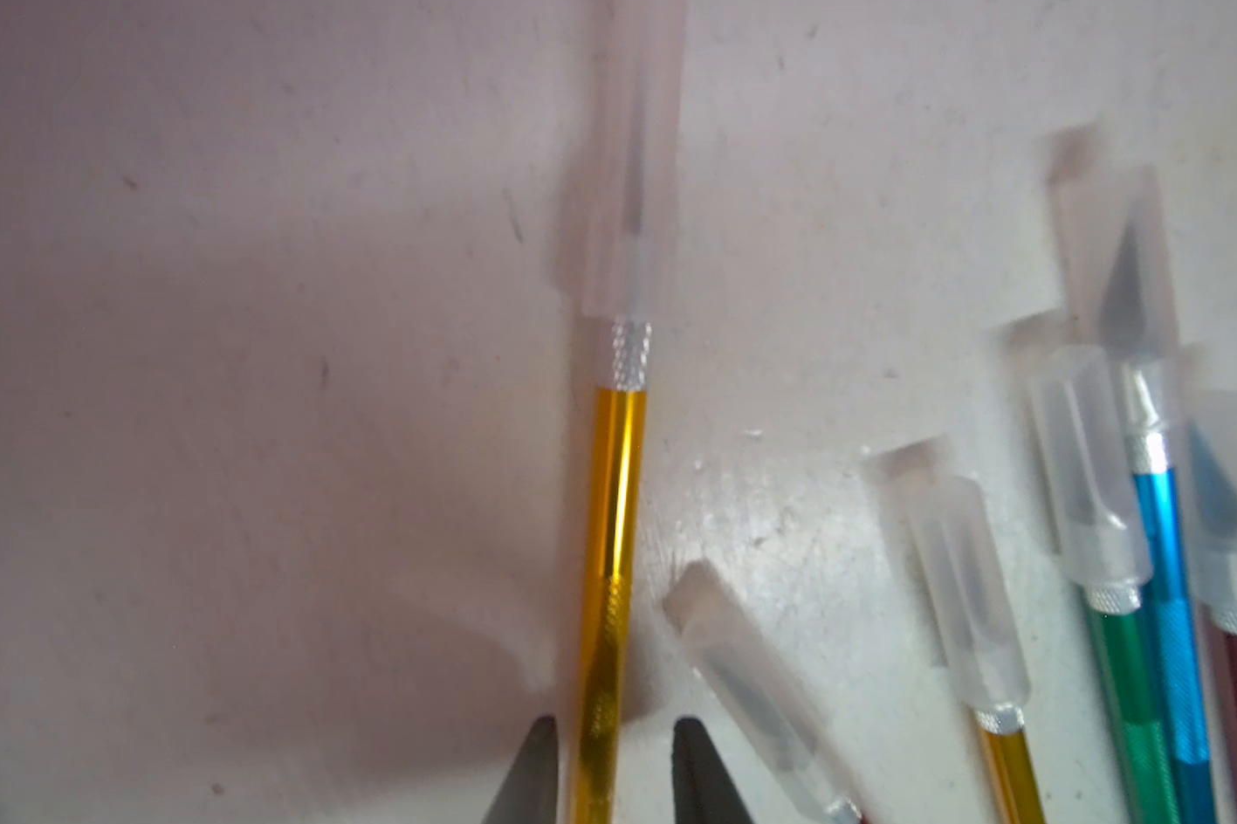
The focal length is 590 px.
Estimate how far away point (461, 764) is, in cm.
10.1
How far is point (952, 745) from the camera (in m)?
0.118
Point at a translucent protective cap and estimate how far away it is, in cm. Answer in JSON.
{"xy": [1092, 484], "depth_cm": 10.0}
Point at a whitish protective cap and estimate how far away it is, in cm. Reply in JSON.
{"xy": [1232, 517], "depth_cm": 10.6}
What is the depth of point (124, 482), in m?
0.082
